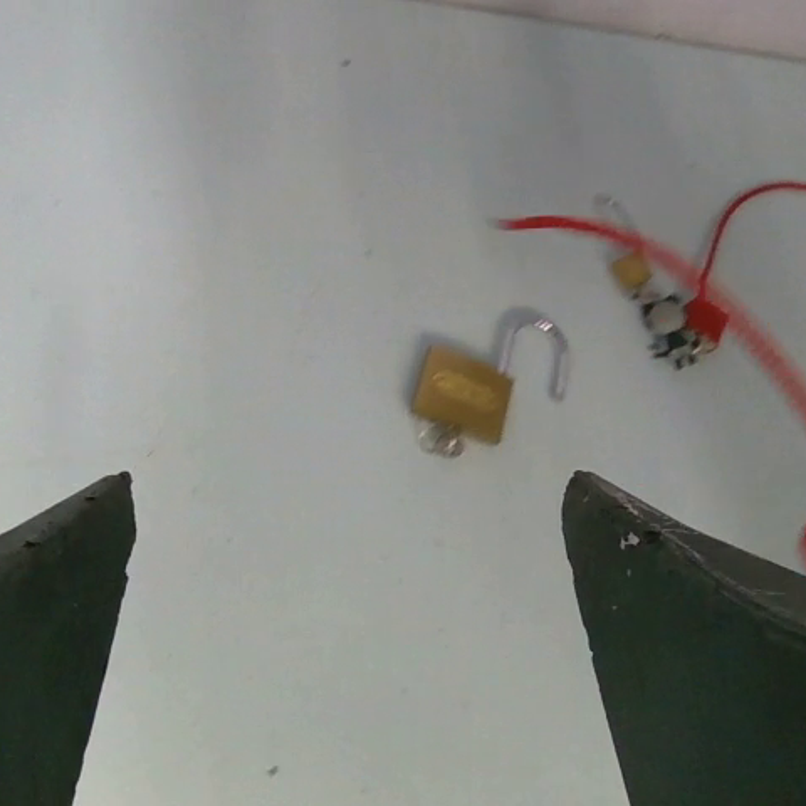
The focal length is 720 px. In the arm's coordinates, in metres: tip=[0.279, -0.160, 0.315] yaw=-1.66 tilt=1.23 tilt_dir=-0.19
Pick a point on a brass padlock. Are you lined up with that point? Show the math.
Brass padlock: pixel (467, 385)
Going straight down, the gripper lands at: (219, 605)
Gap right in the picture ~ 0.158 m
Gap up in the picture ~ 0.147 m
Picture right, in the arm's axes = (cos(yaw), sin(yaw)) = (cos(-1.66), sin(-1.66)) = (-0.089, -0.996)
Picture up, in the arm's axes = (-sin(yaw), cos(yaw)) = (0.996, -0.089)
Move = gap right * picture right + gap up * picture up = 0.158 * (-0.089, -0.996) + 0.147 * (0.996, -0.089) = (0.132, -0.170) m
Goal = tip + move = (0.279, -0.160) + (0.132, -0.170) = (0.411, -0.330) m
Distance to move = sqrt(0.132**2 + (-0.170)**2) = 0.215 m
Lined up (within 0.02 m)? 0.215 >= 0.02, so no
